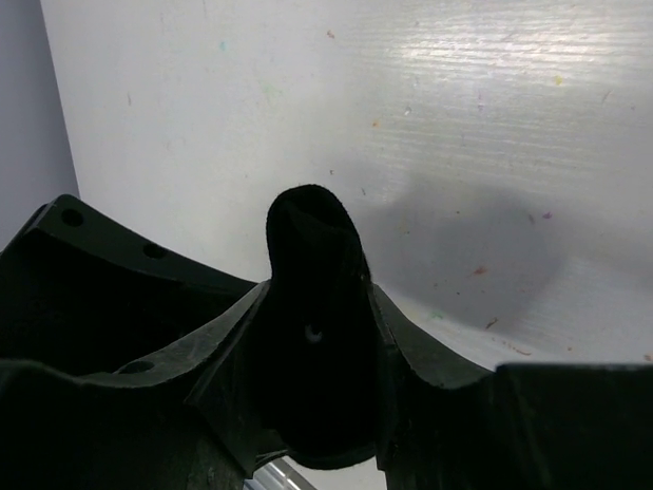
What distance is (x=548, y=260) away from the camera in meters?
0.176

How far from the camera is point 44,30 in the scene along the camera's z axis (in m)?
0.559

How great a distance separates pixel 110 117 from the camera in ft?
1.515

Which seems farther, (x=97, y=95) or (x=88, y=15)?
(x=97, y=95)

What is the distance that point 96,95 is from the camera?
0.471 meters

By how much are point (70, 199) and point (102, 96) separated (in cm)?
36.2

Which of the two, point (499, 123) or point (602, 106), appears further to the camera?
point (499, 123)

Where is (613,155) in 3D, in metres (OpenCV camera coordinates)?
(0.107, -0.033, 0.150)

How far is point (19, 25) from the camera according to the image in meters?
0.542

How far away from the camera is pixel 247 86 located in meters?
0.284

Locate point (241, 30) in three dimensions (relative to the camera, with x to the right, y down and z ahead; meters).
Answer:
(-0.057, -0.143, 0.274)

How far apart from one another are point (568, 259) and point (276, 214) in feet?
0.408

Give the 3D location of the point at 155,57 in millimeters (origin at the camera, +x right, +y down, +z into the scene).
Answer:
(-149, -163, 360)

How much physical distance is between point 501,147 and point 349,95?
0.293 feet

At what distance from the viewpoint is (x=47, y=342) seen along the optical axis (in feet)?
0.489

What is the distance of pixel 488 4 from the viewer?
0.166 m

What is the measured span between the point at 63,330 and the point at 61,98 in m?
0.530

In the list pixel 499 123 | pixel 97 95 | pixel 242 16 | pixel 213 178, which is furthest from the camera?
pixel 97 95

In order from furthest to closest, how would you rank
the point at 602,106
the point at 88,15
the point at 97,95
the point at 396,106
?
the point at 97,95 > the point at 88,15 > the point at 396,106 > the point at 602,106

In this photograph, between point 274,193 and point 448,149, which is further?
point 274,193

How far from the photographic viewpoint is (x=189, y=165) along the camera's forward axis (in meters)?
0.367

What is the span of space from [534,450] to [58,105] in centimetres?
72.4

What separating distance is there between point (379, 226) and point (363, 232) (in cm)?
1.3
